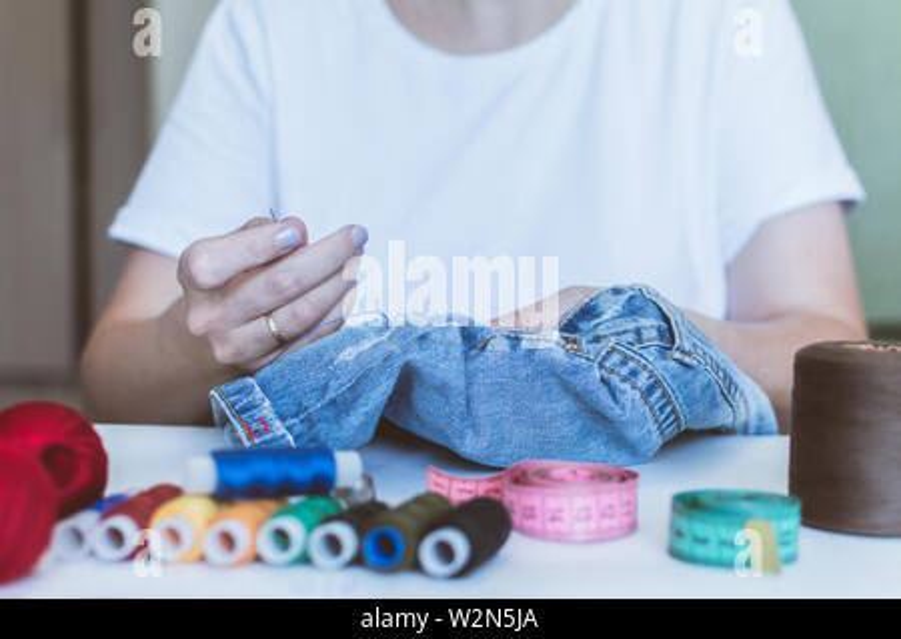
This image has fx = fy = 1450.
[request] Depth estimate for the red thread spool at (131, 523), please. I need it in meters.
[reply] Roughly 0.520m.
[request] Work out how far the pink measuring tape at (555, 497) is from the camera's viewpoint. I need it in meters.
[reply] Looks like 0.555m.
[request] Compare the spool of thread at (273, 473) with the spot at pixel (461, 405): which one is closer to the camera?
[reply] Pretty sure it's the spool of thread at (273, 473).
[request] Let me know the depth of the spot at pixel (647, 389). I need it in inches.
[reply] The depth is 25.8in.
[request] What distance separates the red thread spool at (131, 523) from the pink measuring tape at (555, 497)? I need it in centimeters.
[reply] It's about 15.9cm.
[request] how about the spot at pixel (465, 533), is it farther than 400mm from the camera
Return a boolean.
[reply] true
